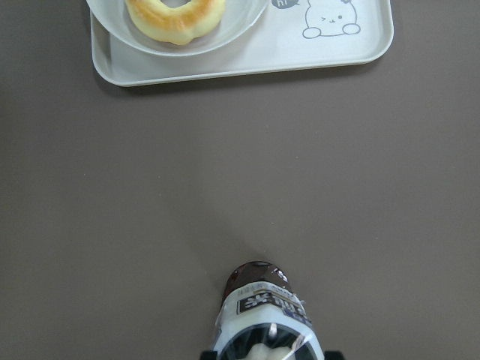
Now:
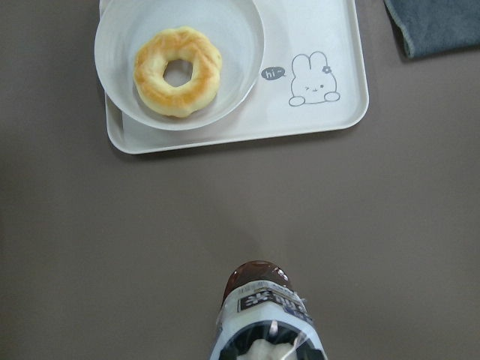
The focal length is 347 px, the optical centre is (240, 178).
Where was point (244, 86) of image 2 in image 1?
[253, 12]
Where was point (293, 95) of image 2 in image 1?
[308, 26]
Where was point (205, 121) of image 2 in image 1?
[206, 49]
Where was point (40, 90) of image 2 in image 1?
[15, 12]
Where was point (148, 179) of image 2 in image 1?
[138, 116]
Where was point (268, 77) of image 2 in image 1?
[280, 5]
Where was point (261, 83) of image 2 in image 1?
[271, 11]
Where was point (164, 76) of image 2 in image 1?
out of view
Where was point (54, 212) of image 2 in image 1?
[25, 152]
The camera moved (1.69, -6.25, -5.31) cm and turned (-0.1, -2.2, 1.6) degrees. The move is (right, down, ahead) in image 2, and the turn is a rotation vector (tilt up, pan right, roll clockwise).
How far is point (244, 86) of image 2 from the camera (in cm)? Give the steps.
In image 1: (253, 12)
Lens distortion: small
With the camera's turn undone = (253, 12) rotated by (0.1, 2.2, -1.6) degrees = (262, 10)
Disparity in y = 10 − 86 = -76 px
Pixels from centre = 10 − 178 = -168 px
Depth = (focal length × move down − pixels from centre × move ahead) ÷ disparity = (347 × (-6.25) − (-168) × (-5.31)) ÷ (-76) = (-2168.75 − 892.08) ÷ (-76) = -3060.83 ÷ (-76) = 40.3 cm
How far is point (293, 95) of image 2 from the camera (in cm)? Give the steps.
In image 1: (308, 26)
Lens distortion: small
With the camera's turn undone = (308, 26) rotated by (0.1, 2.2, -1.6) degrees = (318, 22)
Disparity in y = 22 − 95 = -73 px
Pixels from centre = 22 − 178 = -156 px
Depth = (focal length × move down − pixels from centre × move ahead) ÷ disparity = (347 × (-6.25) − (-156) × (-5.31)) ÷ (-73) = (-2168.75 − 828.36) ÷ (-73) = -2997.11 ÷ (-73) = 41.1 cm
